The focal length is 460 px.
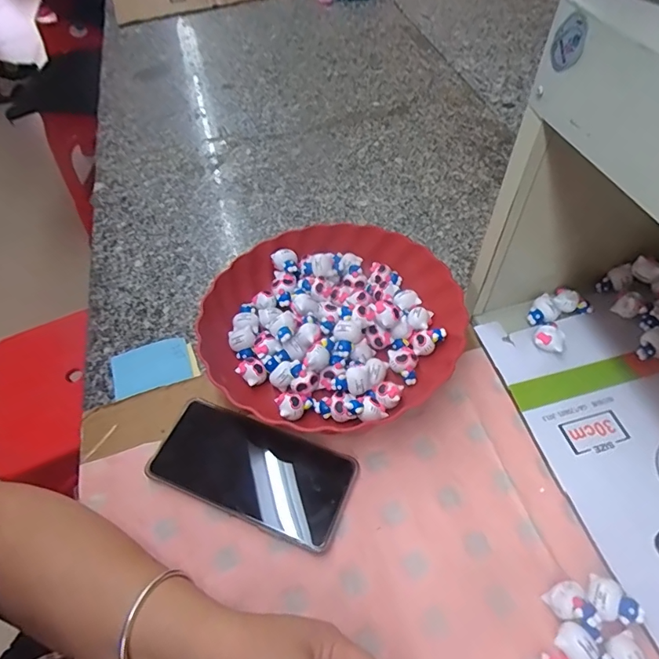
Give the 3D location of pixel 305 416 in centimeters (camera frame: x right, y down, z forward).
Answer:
(-2.1, 7.6, 40.1)

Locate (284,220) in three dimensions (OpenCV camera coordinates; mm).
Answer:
(-57, -138, 583)

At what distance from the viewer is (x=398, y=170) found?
622 millimetres

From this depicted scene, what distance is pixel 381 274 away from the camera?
0.484 m

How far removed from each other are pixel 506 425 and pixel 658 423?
0.121 meters

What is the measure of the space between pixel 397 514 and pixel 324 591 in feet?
0.257

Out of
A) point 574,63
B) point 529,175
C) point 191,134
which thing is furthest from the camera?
point 191,134

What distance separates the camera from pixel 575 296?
0.437 metres

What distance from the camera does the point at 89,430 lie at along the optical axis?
0.413 metres

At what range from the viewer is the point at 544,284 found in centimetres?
44.6

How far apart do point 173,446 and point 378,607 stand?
0.676 ft

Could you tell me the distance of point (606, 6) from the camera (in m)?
0.233

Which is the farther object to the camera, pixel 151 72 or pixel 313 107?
pixel 151 72

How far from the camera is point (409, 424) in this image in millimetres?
405

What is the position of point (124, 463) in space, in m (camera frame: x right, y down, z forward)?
(-0.175, 0.114, 0.391)

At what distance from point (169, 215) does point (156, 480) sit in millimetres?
345

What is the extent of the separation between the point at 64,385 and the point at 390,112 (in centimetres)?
76.8

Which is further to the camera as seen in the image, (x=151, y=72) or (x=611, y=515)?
(x=151, y=72)

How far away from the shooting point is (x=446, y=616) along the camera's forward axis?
324 mm

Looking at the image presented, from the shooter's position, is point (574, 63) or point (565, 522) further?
point (565, 522)

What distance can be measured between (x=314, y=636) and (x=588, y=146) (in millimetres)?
317

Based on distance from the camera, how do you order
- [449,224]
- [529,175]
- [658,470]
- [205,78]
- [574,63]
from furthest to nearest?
1. [205,78]
2. [449,224]
3. [658,470]
4. [529,175]
5. [574,63]

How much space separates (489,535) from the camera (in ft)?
1.147
